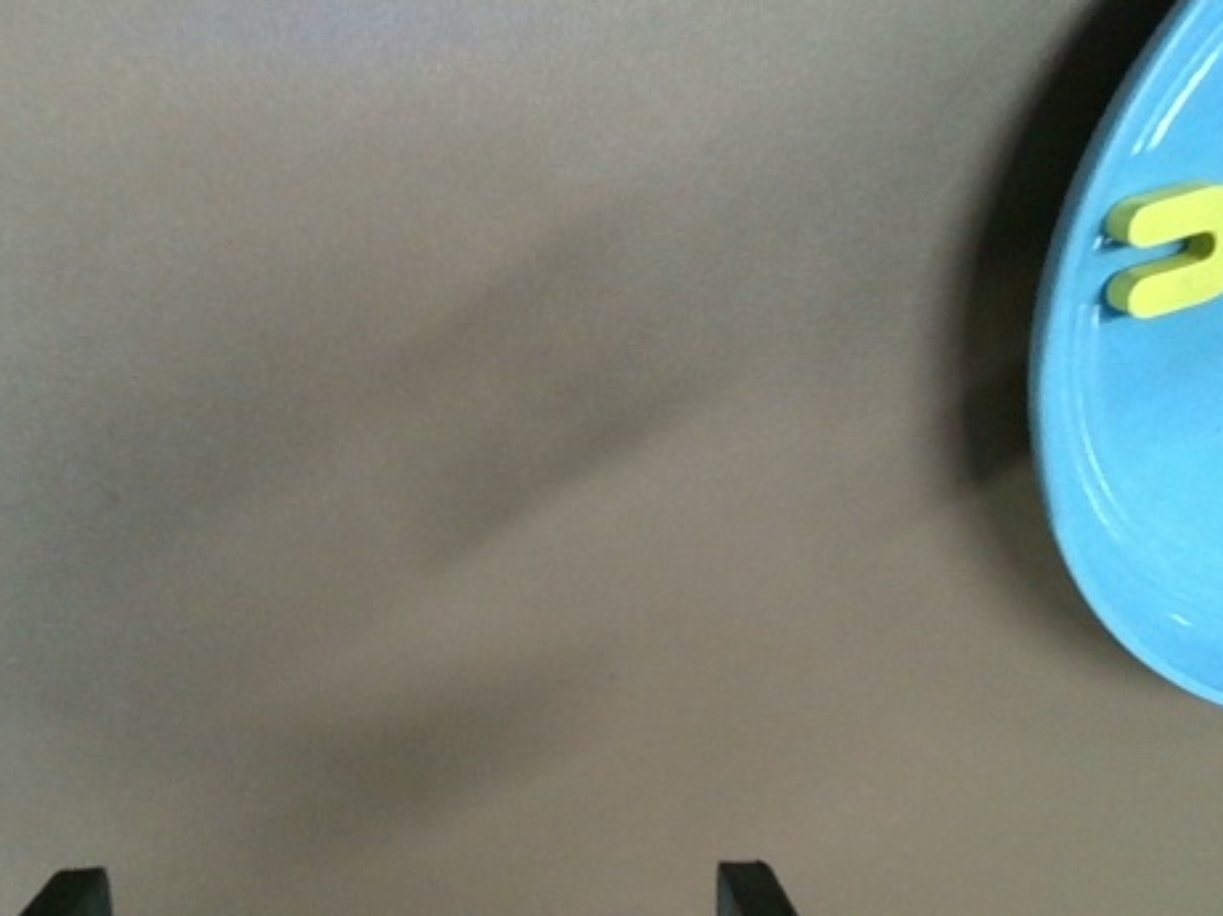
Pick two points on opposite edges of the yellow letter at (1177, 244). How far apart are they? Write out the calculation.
Real size ≈ 2.4 cm
Endpoints: (1177, 186), (1177, 311)
Apparent size = 311 - 186 = 125 px
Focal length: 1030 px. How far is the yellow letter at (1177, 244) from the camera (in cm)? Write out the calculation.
Distance from the camera = focal length * real size / apparent size = 1030 * 2.4 / 125 = 19.8 cm
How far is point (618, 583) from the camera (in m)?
0.233
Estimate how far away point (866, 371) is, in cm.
21.6
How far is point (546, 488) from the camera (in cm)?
22.2
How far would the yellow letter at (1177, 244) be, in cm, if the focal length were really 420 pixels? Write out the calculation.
Distance from the camera = focal length * real size / apparent size = 420 * 2.4 / 125 = 8.1 cm
